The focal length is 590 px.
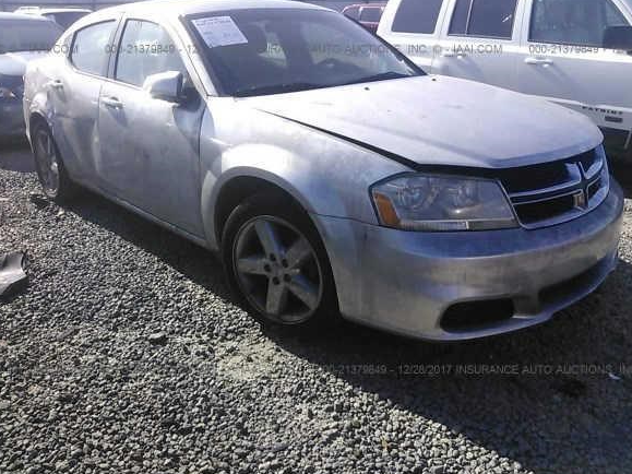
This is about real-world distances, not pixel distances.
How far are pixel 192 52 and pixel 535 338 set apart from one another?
7.65ft

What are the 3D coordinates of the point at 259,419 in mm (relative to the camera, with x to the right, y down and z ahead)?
(-232, 747, 2411)

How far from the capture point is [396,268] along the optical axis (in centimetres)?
233

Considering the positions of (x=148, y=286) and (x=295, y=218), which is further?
(x=148, y=286)

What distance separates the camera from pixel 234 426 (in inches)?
93.5

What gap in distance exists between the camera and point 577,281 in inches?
104

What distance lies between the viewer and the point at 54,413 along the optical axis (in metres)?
2.47

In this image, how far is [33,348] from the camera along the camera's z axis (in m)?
2.92

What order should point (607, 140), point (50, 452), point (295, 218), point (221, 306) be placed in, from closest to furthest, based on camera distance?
point (50, 452), point (295, 218), point (221, 306), point (607, 140)

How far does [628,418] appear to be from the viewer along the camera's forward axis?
2.35 metres

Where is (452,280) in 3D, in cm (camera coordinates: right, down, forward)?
(52, 17, 228)

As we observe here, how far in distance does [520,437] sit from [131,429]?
1524 mm

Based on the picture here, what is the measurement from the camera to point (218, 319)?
316cm

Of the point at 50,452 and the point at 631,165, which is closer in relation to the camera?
the point at 50,452

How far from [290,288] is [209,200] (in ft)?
2.20

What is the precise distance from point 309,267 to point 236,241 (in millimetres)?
471

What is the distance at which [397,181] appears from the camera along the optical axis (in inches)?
92.5

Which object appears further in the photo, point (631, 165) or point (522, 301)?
point (631, 165)

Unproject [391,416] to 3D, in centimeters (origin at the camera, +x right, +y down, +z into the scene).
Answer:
(31, 73, 242)

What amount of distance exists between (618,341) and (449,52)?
416 cm

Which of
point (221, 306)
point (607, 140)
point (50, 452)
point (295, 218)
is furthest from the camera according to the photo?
point (607, 140)

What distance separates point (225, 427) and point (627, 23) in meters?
4.84

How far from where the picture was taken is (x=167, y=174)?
11.0 feet
